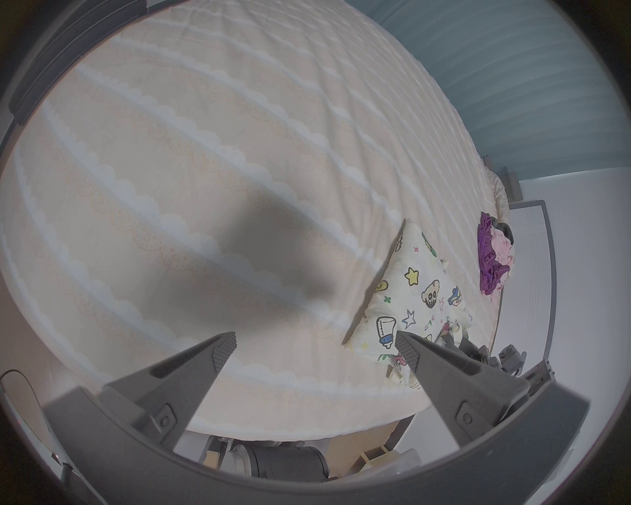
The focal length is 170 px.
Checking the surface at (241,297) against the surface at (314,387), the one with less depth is the surface at (241,297).
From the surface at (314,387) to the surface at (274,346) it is 3 in.
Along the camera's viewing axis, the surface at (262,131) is 6 in out.
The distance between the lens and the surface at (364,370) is 7 in.
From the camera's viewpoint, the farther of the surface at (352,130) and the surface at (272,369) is the surface at (352,130).
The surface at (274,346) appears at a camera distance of 5 in.
